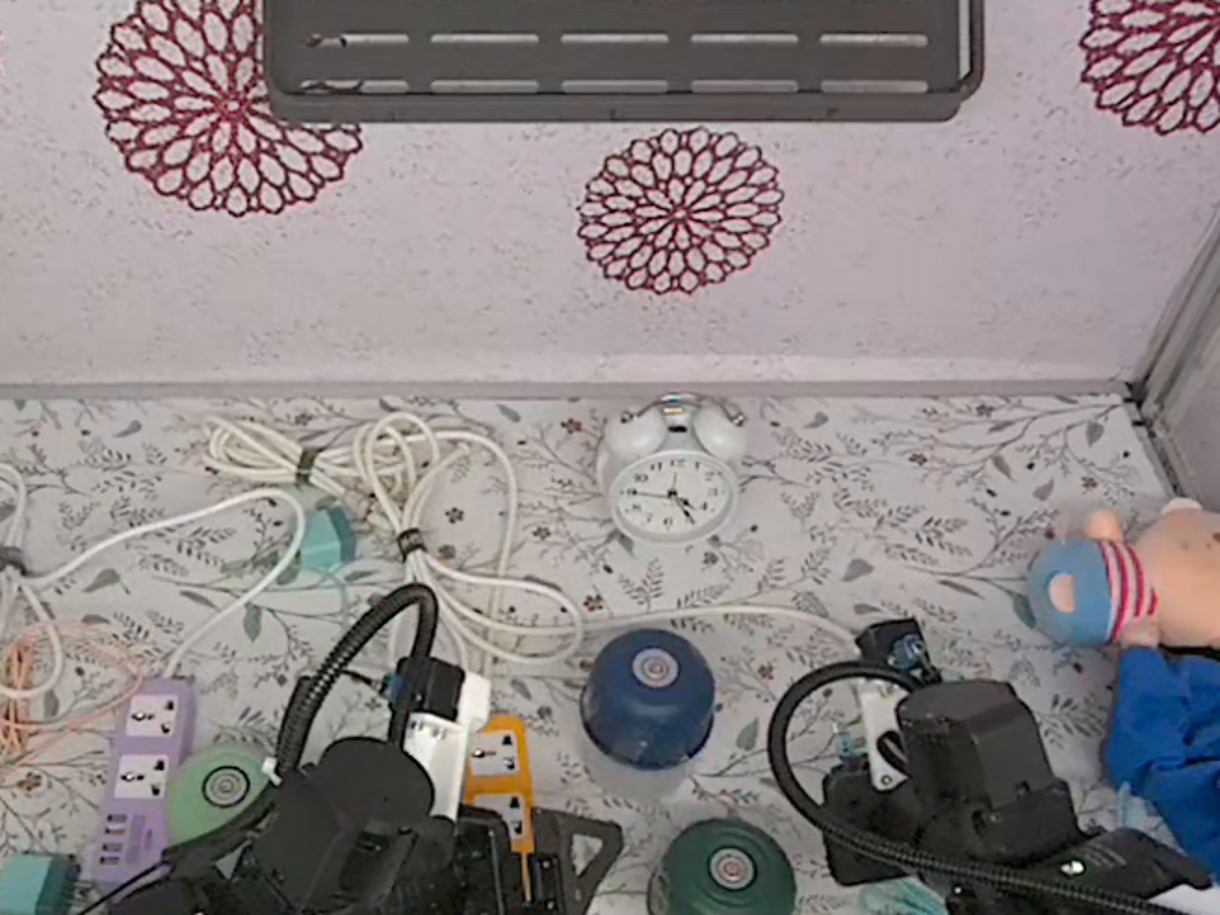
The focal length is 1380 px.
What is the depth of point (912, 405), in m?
1.24
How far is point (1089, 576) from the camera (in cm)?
101.4
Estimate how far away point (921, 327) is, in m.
1.24
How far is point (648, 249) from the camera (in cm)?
118.5
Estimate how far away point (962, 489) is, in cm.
117.4
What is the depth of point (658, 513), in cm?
110.4
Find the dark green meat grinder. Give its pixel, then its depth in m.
(717, 906), 0.820 m
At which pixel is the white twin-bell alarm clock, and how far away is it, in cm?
(671, 485), 108.4 cm
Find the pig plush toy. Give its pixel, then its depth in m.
(1189, 574), 1.011 m
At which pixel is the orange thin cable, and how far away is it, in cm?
(49, 680), 104.6 cm
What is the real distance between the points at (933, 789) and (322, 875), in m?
0.31
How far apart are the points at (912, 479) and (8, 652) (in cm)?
75.5
